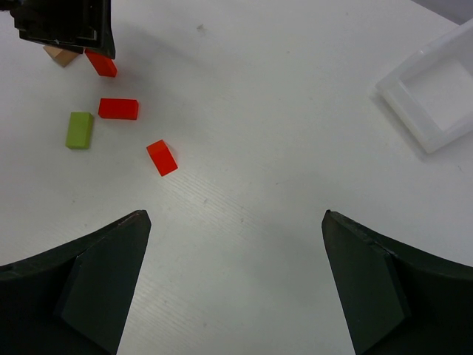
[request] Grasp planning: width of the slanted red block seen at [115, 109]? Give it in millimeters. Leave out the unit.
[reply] 29
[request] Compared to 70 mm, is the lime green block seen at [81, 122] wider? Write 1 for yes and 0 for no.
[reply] 0
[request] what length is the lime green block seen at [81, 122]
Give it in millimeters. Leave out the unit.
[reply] 52
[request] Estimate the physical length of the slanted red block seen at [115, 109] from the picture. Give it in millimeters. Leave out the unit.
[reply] 53
